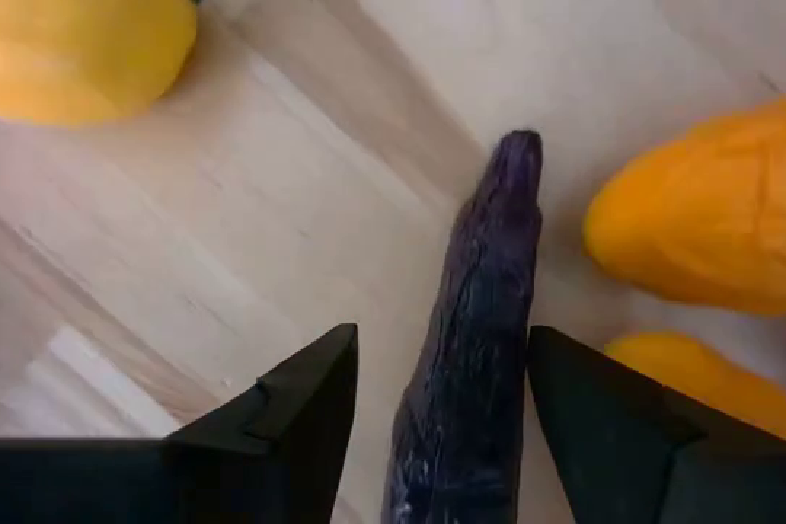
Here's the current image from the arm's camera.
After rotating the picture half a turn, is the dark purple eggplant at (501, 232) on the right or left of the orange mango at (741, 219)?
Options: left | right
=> right
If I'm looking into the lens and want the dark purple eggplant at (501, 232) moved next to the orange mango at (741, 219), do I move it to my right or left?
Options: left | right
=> left
